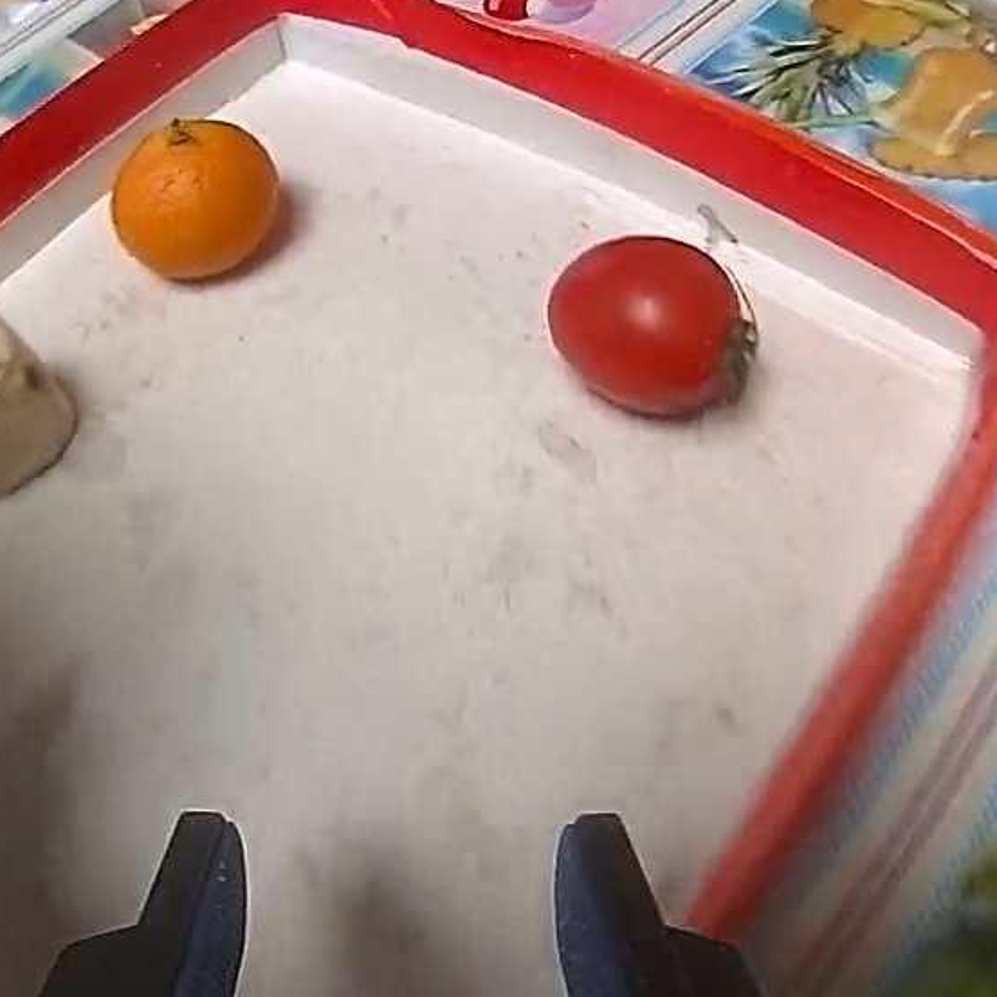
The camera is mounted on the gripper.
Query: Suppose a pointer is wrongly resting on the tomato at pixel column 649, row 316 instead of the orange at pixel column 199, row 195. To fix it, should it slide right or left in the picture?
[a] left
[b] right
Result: a
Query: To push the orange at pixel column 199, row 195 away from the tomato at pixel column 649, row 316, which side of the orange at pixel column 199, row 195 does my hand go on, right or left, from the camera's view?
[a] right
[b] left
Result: a
